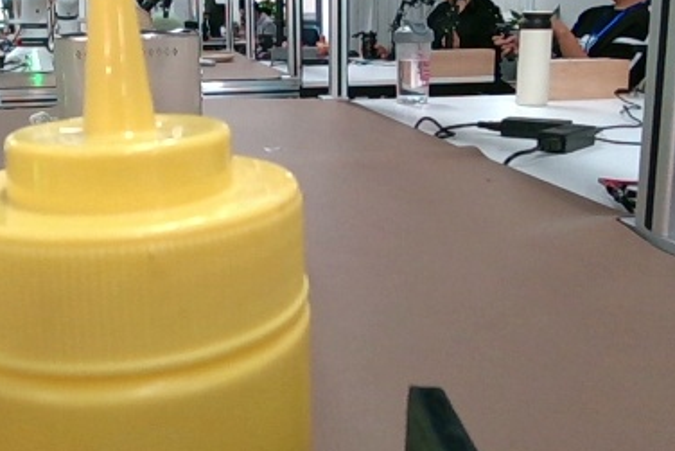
In the wrist camera image, what side-to-side and up-down translation aligns the tool tip with the yellow squeeze bottle near [121, 281], in cm? Answer: The sideways and vertical offset from the gripper's axis to the yellow squeeze bottle near [121, 281] is 0.7 cm left and 5.2 cm up.
